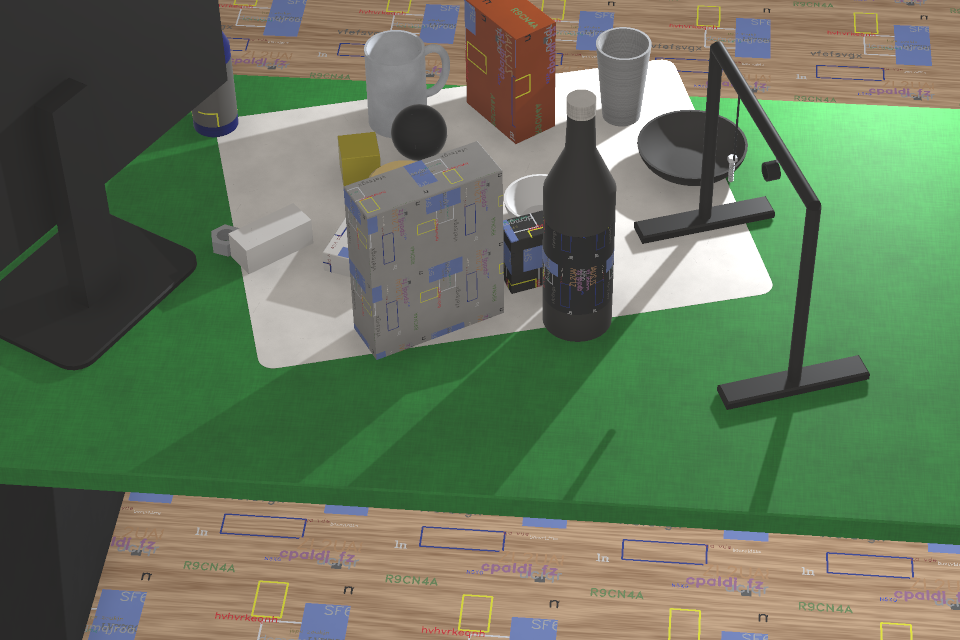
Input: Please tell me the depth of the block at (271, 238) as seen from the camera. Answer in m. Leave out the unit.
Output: 2.45
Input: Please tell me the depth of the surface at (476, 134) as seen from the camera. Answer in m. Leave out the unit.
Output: 2.63
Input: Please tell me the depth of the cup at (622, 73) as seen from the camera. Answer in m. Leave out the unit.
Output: 2.57
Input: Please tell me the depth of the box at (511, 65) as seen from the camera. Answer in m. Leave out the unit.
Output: 2.54
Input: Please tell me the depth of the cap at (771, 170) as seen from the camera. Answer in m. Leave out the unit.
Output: 2.21
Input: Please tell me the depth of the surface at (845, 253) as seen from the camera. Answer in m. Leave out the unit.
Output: 2.46
